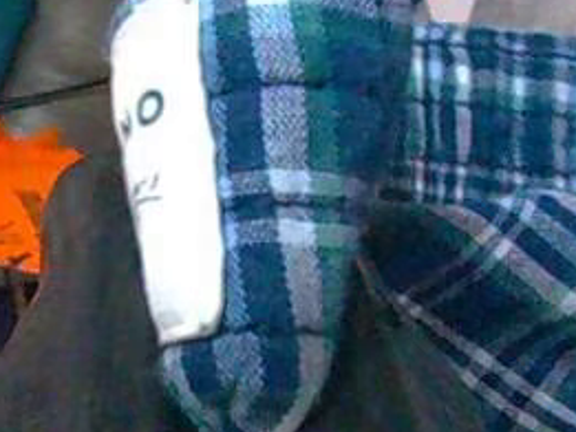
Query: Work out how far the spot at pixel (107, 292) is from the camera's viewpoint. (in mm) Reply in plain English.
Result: From the lens, the spot at pixel (107, 292) is about 65 mm away.
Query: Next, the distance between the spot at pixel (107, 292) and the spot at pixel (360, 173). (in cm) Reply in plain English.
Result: distance from the spot at pixel (107, 292) to the spot at pixel (360, 173) is roughly 2.0 cm
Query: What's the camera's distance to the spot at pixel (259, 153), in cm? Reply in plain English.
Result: The spot at pixel (259, 153) is at a depth of 6.1 cm.
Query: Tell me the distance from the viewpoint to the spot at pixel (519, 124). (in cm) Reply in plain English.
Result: The z-distance from the camera to the spot at pixel (519, 124) is 12.4 cm.
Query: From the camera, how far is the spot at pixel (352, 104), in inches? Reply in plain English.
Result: The depth of the spot at pixel (352, 104) is 2.4 in.
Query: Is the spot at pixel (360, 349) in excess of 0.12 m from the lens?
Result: no
